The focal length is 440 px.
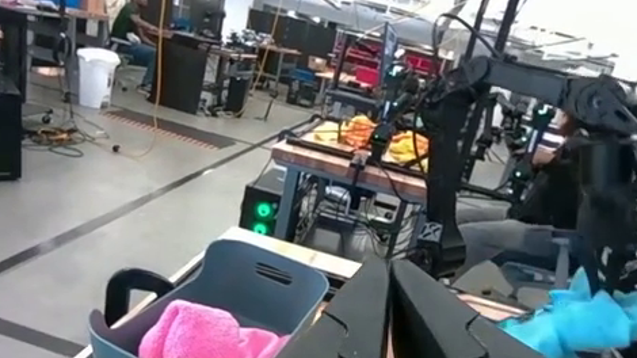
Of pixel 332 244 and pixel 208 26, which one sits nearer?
pixel 332 244

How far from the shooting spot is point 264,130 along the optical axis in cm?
587.7

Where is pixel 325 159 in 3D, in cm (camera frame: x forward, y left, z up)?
(181.4, -3.3, 7.8)

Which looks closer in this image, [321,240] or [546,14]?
[321,240]

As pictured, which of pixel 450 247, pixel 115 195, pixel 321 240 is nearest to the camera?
pixel 450 247

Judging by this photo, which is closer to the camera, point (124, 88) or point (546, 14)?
point (546, 14)

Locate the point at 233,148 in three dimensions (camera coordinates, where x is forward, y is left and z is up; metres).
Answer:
(4.898, 0.913, 0.326)

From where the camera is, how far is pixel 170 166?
3.959 m

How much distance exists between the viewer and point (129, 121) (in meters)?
4.942

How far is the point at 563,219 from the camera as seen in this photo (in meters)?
1.929

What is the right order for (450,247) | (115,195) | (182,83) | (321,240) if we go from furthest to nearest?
(182,83), (115,195), (321,240), (450,247)

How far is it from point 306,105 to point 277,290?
5443 millimetres

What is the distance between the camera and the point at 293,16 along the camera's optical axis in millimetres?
5657

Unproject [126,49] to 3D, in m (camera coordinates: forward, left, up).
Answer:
(5.570, 2.308, 1.557)

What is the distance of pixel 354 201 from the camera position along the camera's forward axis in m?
2.979

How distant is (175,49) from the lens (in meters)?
5.535

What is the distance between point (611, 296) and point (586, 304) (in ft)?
0.104

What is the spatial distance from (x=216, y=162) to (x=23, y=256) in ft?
7.139

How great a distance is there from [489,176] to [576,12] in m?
3.503

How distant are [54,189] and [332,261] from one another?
110.86 inches

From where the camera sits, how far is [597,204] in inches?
19.60

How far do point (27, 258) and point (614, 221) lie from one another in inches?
100.66

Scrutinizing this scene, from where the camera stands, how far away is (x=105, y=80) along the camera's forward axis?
16.414 feet
